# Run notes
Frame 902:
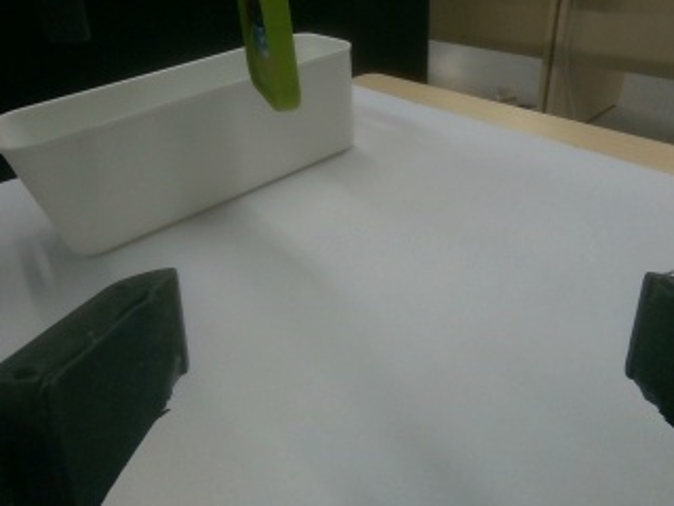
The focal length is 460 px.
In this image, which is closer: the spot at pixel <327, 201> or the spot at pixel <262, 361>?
the spot at pixel <262, 361>
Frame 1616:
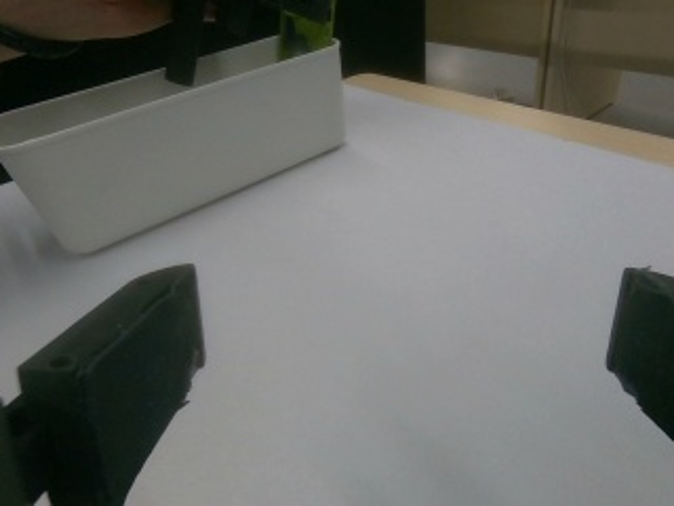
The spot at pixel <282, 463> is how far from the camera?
approximately 0.200 meters
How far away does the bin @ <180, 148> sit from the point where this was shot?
approximately 0.352 meters
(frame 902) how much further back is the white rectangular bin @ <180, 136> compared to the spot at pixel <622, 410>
approximately 0.144 meters
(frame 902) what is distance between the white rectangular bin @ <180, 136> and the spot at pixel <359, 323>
approximately 0.196 meters
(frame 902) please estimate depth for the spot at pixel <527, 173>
approximately 0.368 meters
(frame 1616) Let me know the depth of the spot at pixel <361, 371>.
approximately 0.233 meters
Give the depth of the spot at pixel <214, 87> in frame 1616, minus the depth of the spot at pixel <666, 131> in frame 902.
-1.469 meters
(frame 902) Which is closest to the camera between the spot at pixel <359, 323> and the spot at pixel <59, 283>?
the spot at pixel <359, 323>
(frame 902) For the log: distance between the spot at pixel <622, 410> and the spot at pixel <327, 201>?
approximately 0.248 meters
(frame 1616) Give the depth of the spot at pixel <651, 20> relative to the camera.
approximately 1.337 meters
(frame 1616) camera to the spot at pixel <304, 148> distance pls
approximately 0.414 meters
